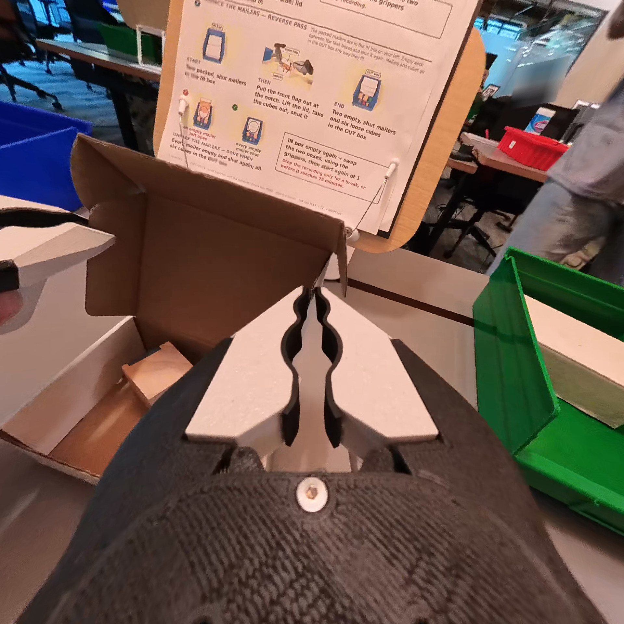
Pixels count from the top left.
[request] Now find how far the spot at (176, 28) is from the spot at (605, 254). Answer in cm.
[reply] 117.2 centimeters
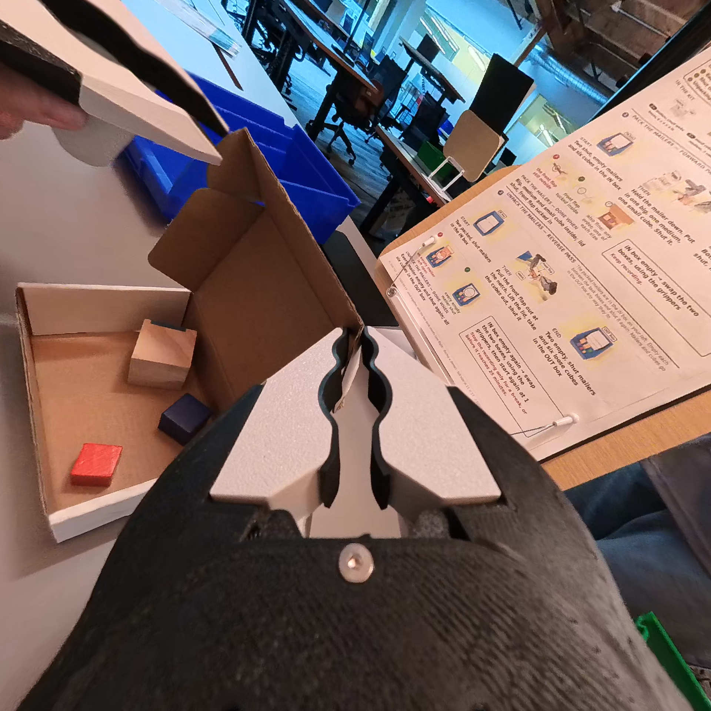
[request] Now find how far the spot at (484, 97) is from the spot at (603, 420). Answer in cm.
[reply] 193.7 centimeters
